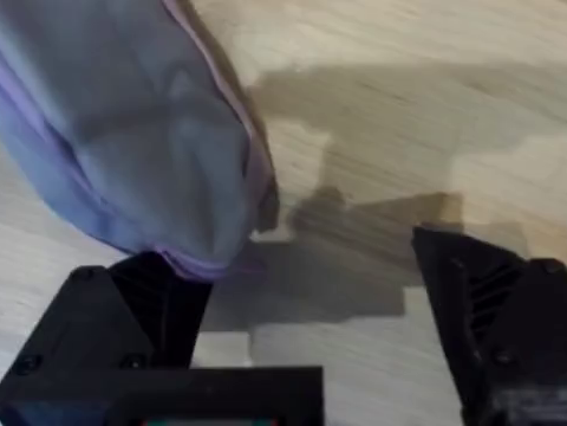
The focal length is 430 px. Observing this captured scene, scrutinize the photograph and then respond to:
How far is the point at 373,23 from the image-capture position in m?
0.18

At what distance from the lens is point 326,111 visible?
196 mm

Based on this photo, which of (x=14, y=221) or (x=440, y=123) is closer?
(x=440, y=123)

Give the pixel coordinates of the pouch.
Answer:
(108, 130)

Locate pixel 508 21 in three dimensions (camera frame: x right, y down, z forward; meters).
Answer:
(0.097, -0.083, 0.179)

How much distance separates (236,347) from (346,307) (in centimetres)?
6.1

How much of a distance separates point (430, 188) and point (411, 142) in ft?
0.08

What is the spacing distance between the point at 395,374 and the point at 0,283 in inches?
8.16

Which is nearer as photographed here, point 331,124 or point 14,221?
point 331,124

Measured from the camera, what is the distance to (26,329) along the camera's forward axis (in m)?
0.23

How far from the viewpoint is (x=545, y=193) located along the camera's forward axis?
0.20 meters

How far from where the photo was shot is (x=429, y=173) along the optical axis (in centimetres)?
19.8

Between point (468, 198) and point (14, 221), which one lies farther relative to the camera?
point (14, 221)

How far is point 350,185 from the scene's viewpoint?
202 millimetres

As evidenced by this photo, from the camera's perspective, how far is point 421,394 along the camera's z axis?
22.5 centimetres

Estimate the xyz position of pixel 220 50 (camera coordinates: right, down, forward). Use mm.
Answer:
(-28, -73, 194)

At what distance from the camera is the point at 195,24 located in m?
0.19

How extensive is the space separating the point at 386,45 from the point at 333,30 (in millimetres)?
24
